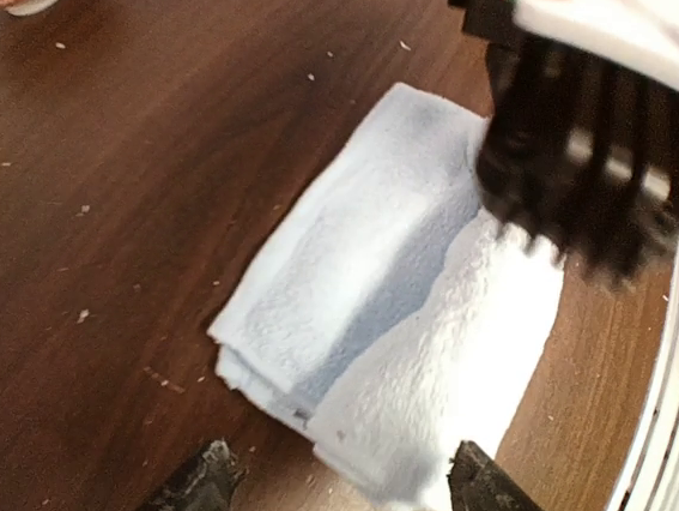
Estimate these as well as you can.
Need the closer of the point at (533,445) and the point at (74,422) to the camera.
The point at (74,422)
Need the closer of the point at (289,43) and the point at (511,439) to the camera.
The point at (511,439)
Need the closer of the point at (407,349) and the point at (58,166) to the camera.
The point at (407,349)
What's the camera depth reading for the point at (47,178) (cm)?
15.5 cm
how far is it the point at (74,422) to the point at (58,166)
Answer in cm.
11.7 cm
